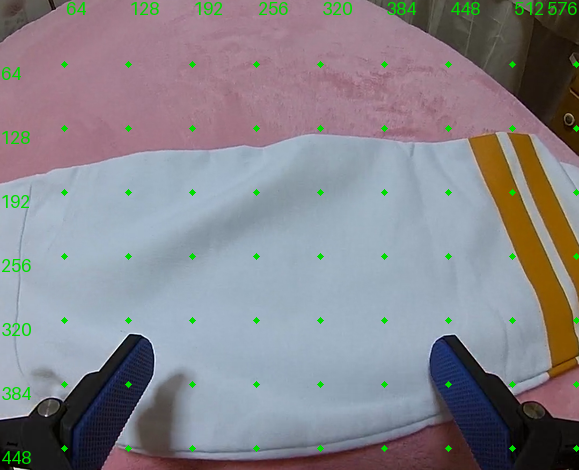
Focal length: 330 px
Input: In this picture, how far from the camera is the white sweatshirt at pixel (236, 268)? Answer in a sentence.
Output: Its depth is about 148 millimetres.
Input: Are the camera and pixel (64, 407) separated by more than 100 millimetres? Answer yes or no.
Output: No.
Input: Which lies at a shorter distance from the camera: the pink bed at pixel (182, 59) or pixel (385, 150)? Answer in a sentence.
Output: Pixel (385, 150) is closer.
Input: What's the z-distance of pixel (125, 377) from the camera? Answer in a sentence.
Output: I'd estimate 85 millimetres.
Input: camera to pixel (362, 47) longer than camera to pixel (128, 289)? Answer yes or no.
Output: Yes.
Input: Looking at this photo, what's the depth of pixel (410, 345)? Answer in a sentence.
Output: I'd say 123 millimetres.
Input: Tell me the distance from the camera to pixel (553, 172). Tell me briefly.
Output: Roughly 156 millimetres from the viewpoint.
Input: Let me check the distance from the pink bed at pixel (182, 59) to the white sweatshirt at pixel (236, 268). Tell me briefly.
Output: Estimated: 238 millimetres.
